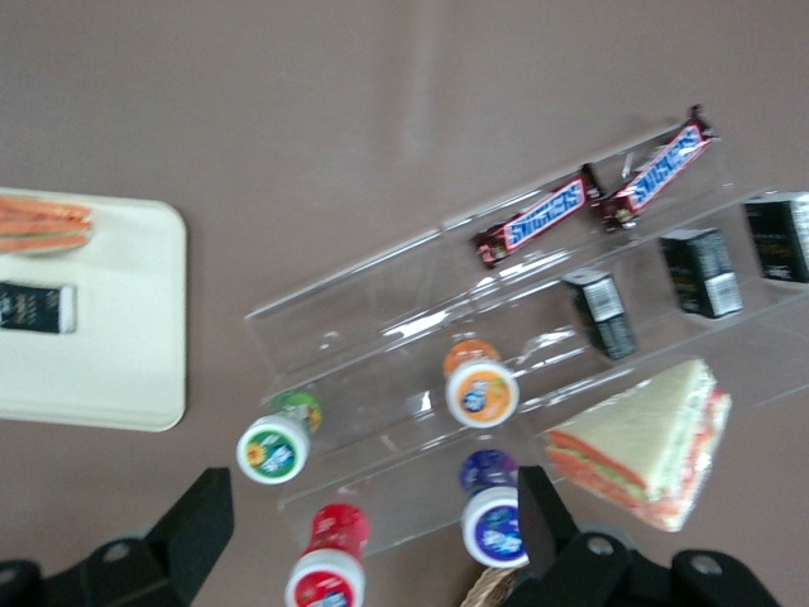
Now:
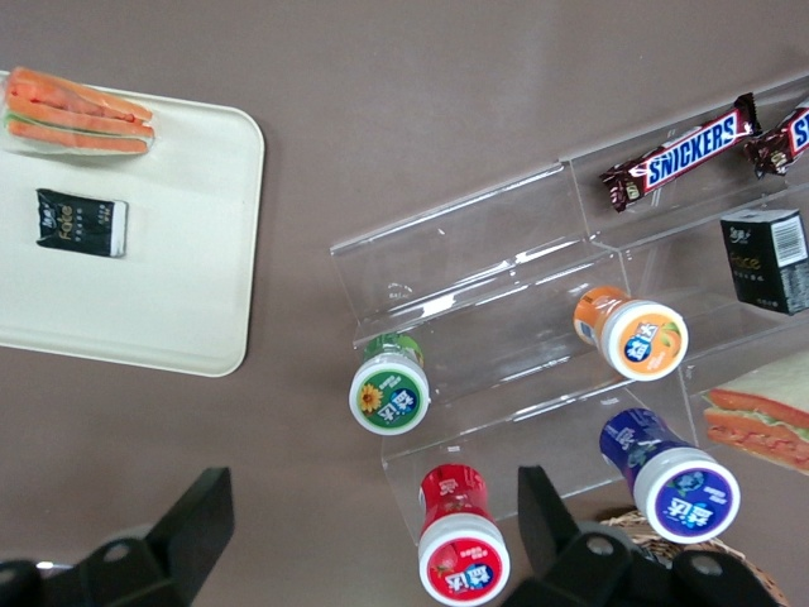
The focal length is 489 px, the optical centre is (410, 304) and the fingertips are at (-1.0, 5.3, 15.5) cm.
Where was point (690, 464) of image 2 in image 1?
[498, 502]
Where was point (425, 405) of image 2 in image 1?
[302, 457]
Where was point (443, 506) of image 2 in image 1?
[314, 543]
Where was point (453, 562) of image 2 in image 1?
[313, 591]
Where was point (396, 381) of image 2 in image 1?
[275, 439]
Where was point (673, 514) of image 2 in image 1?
[486, 544]
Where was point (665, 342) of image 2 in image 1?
[497, 394]
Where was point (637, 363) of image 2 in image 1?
[475, 413]
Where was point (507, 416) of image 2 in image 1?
[382, 460]
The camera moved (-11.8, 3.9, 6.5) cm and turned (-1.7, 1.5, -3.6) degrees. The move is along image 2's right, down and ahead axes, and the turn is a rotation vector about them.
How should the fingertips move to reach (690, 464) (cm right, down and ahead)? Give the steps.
Same point in image 1: (498, 502)
Lens distortion: small
Without the rotation = (498, 502) rotated by (1.7, -1.5, 3.6) degrees = (472, 489)
Shift in x = 472 - 690 = -218 px
Pixels from centre = 472 - 410 = 62 px
Depth = (focal length * move right - pixels from centre * move ahead) / shift = (489 * (-11.8) - 62 * 6.5) / (-218) = (-5770.2 - 403) / (-218) = -6173.2 / (-218) = 28.3 cm
Right of the camera ≈ 16.4 cm
Down from the camera ≈ 9.4 cm
Offset = (right, down, depth) - fingertips = (16.4, 9.4, 28.3) - (-1.0, 5.3, 15.5) = (17.4, 4.1, 12.8) cm
Would closing now pinch that exact spot? no
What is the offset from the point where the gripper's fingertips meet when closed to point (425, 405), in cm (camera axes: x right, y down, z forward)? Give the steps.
Same point in image 1: (302, 457)
Lens distortion: small
Without the rotation = (302, 457) rotated by (1.7, -1.5, 3.6) degrees = (281, 435)
Shift in x = 281 - 425 = -144 px
Pixels from centre = 281 - 410 = -129 px
Depth = (focal length * move right - pixels from centre * move ahead) / shift = (489 * (-11.8) - (-129) * 6.5) / (-144) = (-5770.2 - (-838.5)) / (-144) = -4931.7 / (-144) = 34.2 cm
Right of the camera = (x - centre x) * depth / focal length = (425 - 410) * 34.2 / 489 = 1.0 cm
Down from the camera = (y - centre y) * depth / focal length = (405 - 304) * 34.2 / 489 = 7.1 cm
Offset = (right, down, depth) - fingertips = (1.0, 7.1, 34.2) - (-1.0, 5.3, 15.5) = (2.0, 1.8, 18.7) cm
Would closing now pinch that exact spot? no
